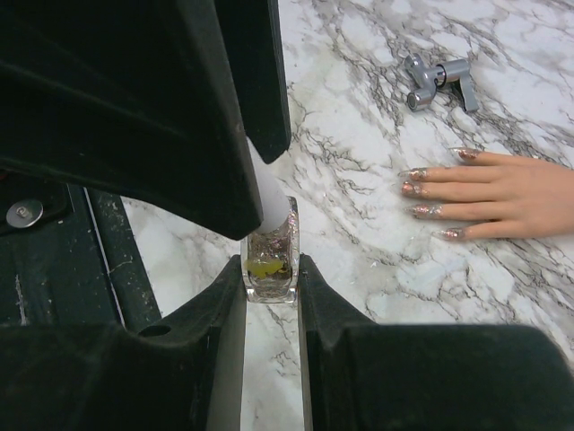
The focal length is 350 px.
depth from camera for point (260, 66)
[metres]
0.100m.

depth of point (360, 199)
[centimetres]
33.3cm.

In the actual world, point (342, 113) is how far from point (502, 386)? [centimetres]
38.5cm.

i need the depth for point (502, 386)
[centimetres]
3.1cm.

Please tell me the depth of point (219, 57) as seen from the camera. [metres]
0.061m.

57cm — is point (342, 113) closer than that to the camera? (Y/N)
Y.

